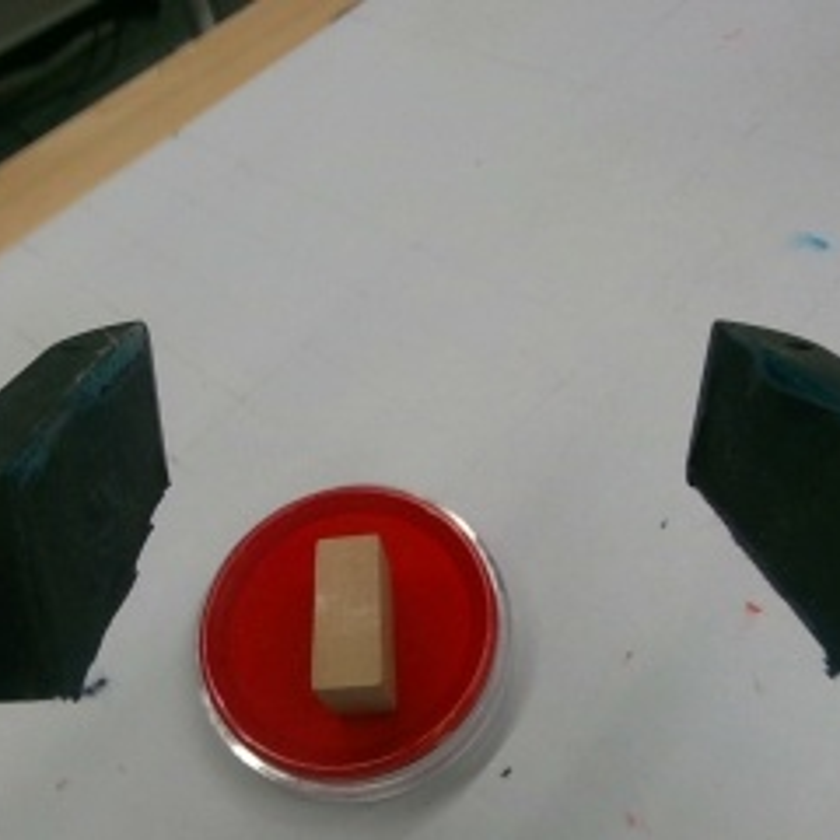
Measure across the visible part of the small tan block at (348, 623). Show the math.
True span ≈ 1.8 cm
Endpoints: (313, 623), (393, 623)
Span in the image = 393 − 313 = 80 px
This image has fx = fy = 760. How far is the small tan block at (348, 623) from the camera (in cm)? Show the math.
Depth = focal length × true span ÷ span in the image = 760 × 1.8 ÷ 80 = 17.1 cm
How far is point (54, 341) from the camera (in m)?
0.287
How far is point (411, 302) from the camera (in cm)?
26.9
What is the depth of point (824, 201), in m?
0.267
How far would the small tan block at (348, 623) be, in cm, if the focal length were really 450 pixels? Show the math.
Depth = focal length × true span ÷ span in the image = 450 × 1.8 ÷ 80 = 10.1 cm
